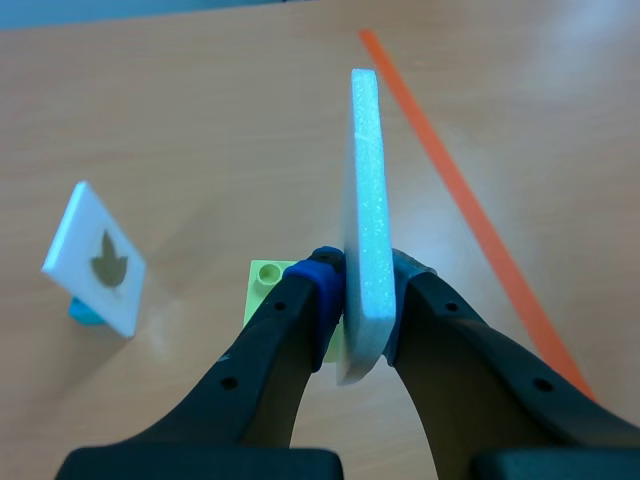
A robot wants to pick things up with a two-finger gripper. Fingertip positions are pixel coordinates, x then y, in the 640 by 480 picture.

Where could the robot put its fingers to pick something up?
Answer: [[44, 319], [134, 197]]

